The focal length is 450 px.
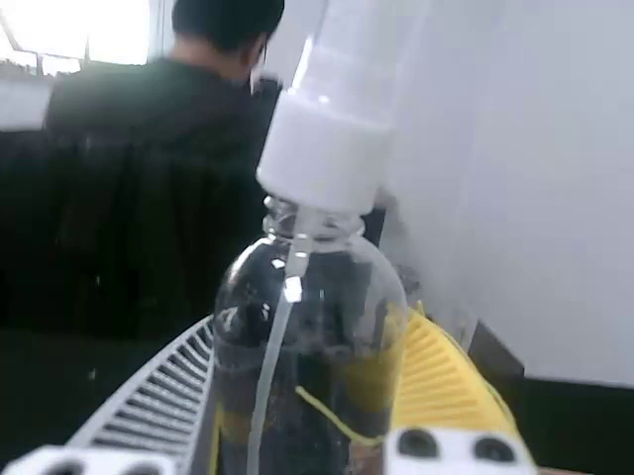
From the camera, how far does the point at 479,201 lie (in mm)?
1361

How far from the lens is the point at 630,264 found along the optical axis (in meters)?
0.815

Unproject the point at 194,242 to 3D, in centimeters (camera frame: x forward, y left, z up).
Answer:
(56.6, 13.9, -1.3)

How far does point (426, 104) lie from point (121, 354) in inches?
53.66

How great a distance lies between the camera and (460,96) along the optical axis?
1.465 metres

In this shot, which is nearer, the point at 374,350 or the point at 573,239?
the point at 374,350

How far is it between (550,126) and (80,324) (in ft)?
3.534

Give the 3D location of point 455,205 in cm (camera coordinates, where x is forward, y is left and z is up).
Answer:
(150.9, -50.1, 9.1)

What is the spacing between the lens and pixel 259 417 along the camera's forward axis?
9.1cm

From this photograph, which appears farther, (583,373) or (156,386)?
(583,373)

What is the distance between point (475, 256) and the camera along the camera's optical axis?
1.360 m

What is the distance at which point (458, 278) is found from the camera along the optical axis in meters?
1.460

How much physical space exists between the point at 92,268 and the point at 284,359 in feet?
1.722

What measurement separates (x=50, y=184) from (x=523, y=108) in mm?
1137

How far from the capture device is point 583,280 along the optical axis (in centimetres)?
92.6

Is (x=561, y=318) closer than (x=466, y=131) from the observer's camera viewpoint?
Yes

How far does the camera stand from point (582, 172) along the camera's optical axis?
3.162 ft

